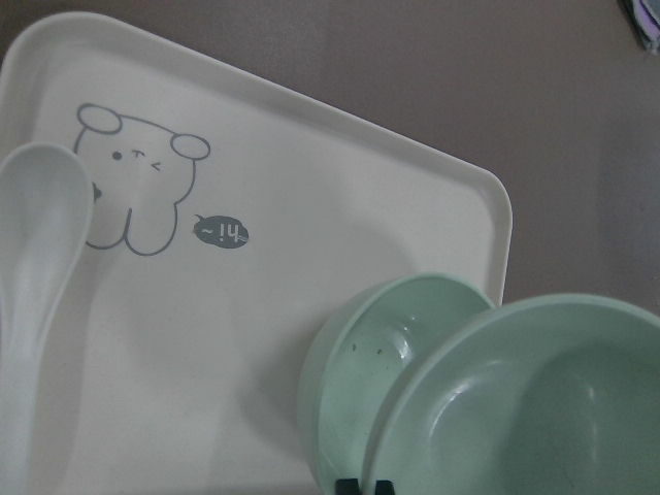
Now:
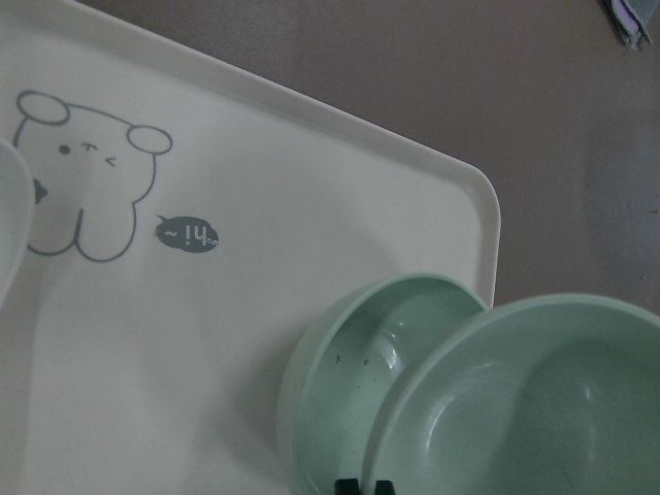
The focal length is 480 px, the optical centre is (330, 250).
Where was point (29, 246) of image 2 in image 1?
[86, 241]
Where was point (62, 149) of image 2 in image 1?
[115, 155]
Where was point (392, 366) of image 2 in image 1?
[403, 356]
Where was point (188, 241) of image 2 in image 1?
[222, 238]
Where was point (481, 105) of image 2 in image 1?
[497, 111]
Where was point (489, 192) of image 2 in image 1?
[502, 195]
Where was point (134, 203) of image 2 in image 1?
[176, 204]
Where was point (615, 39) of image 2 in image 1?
[636, 45]
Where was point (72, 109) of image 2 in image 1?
[124, 120]
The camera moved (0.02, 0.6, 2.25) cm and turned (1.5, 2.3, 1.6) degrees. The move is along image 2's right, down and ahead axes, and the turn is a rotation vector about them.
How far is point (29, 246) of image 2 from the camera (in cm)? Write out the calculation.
Same point in image 1: (86, 241)
Lens distortion: small
Corrected for the turn = (86, 241) rotated by (-1.5, -2.3, -1.6) degrees = (61, 261)
Shift in x = 61 − 29 = 32 px
Pixels from centre = 61 − 330 = -269 px
Depth = (focal length × move right − pixels from centre × move ahead) / shift = (480 × 0.02 − (-269) × 2.25) / 32 = (9.6 − (-605.25)) / 32 = 614.85 / 32 = 19.2 cm
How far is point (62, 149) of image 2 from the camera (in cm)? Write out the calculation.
Same point in image 1: (115, 155)
Lens distortion: small
Corrected for the turn = (115, 155) rotated by (-1.5, -2.3, -1.6) degrees = (90, 173)
Shift in x = 90 − 62 = 28 px
Pixels from centre = 90 − 330 = -240 px
Depth = (focal length × move right − pixels from centre × move ahead) / shift = (480 × 0.02 − (-240) × 2.25) / 28 = (9.6 − (-540)) / 28 = 549.6 / 28 = 19.6 cm
